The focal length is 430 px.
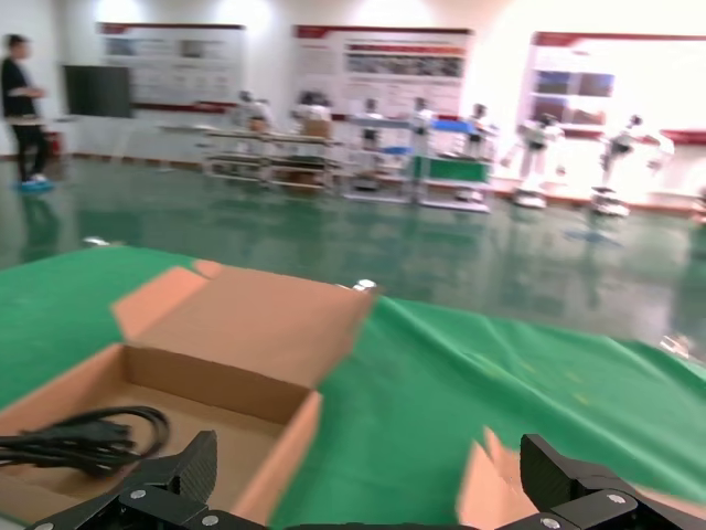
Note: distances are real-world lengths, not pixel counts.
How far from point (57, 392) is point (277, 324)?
236 mm

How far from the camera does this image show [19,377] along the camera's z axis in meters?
0.49

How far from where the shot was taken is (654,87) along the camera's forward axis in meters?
5.00

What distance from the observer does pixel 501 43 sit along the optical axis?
516.9cm

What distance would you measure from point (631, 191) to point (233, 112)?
539.9 cm

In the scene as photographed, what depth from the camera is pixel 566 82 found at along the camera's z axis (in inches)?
203.99

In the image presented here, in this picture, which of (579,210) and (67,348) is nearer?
(67,348)

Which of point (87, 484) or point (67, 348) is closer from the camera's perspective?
point (87, 484)

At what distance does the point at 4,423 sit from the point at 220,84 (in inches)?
256.11

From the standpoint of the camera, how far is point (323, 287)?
620 millimetres

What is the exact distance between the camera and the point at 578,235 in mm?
4660

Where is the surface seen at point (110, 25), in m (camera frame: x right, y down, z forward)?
(-3.533, -3.491, 6.172)

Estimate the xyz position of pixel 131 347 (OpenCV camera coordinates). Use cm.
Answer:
(-25.4, 9.0, 48.8)

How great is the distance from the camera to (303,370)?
46.6 centimetres

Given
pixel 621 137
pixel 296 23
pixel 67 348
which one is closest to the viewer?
pixel 67 348

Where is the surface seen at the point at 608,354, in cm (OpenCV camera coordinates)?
(39.0, 13.5, 66.1)

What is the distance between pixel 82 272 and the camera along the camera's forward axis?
82.2cm

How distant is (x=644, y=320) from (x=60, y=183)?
634.6 centimetres

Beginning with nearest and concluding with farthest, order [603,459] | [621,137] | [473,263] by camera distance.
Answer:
[603,459] < [473,263] < [621,137]

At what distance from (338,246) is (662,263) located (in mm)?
3038

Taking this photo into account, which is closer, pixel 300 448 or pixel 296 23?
pixel 300 448

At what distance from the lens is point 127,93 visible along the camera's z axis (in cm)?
624.1

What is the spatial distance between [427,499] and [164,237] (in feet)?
12.42
